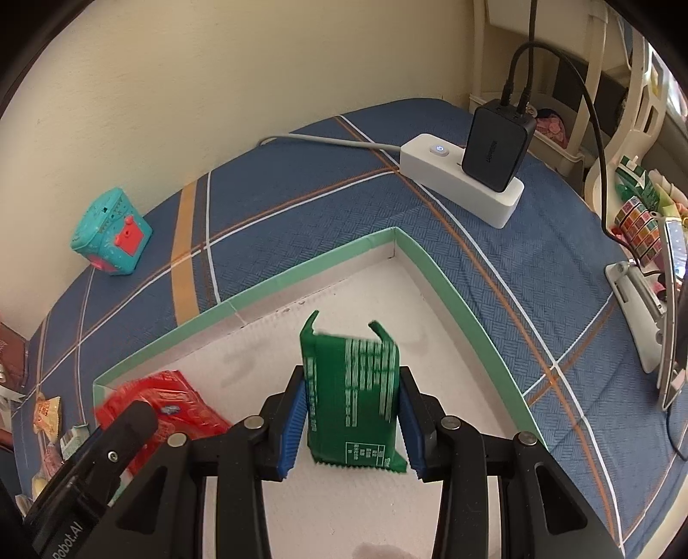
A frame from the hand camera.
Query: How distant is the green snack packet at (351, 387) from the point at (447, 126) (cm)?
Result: around 34.1 centimeters
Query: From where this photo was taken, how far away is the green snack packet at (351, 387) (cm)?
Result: around 10.6 centimeters
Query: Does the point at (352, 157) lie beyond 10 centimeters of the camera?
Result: yes
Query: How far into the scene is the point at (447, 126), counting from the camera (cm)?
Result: around 27.4 centimeters
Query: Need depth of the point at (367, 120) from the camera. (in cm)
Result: around 29.5 centimeters
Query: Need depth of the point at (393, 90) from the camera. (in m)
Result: around 0.305 meters
